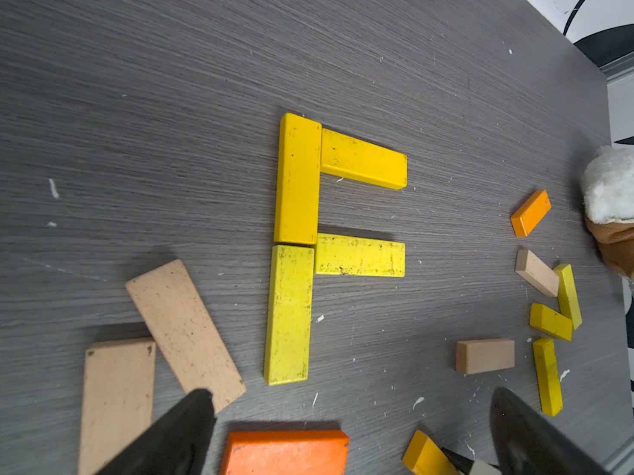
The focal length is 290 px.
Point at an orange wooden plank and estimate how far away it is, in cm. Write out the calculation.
Pixel: (281, 460)
Edges: (221, 464), (346, 461)
Span in pixels = √((346 - 221)² + (464 - 461)²) = 125 px
True span ≈ 8.9 cm
Depth = focal length · true span / span in pixels = 290 · 8.9 / 125 = 20.6 cm
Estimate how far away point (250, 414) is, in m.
0.196
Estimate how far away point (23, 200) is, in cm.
14.7
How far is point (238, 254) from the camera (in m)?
0.200
